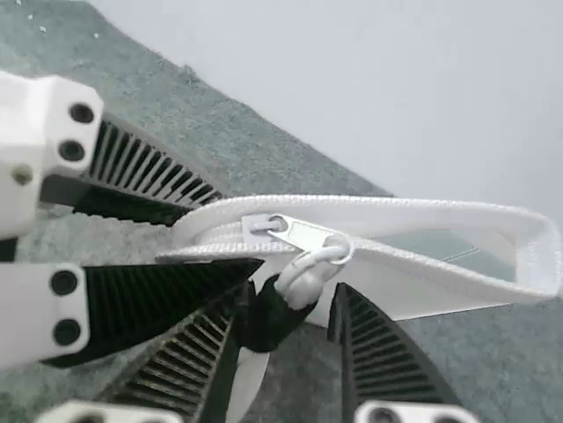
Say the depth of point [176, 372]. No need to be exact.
I'd say 9 centimetres.

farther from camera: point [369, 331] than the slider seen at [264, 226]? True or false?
False

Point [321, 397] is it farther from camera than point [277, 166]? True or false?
False

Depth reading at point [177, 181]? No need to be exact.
It's about 14 centimetres away.

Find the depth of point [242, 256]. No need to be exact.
Maybe 14 centimetres.

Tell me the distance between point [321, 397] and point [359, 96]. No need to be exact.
They're about 33 centimetres apart.

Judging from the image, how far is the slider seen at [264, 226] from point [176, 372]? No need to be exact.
I get 7 centimetres.

